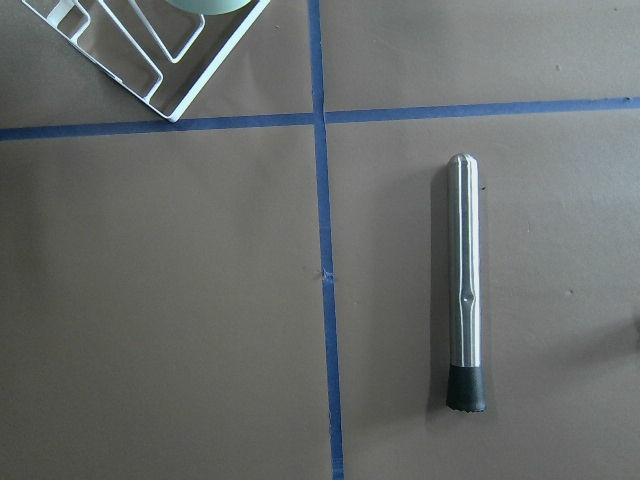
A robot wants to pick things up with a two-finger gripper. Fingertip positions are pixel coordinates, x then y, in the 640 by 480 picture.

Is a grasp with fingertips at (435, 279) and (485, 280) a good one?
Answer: Yes

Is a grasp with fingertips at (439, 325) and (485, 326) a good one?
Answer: Yes

